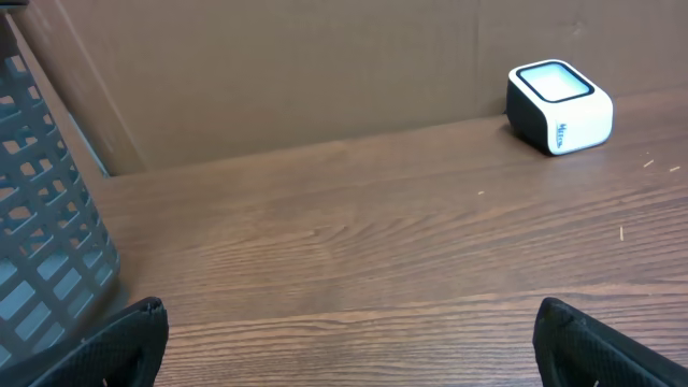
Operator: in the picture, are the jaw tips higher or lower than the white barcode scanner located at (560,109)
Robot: In the picture, the jaw tips appear lower than the white barcode scanner located at (560,109).
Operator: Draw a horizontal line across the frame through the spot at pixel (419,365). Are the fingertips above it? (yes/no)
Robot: Yes.
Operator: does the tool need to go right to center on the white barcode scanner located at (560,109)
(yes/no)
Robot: Yes
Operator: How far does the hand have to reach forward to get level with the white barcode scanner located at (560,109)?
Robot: Close to 14.2 in.
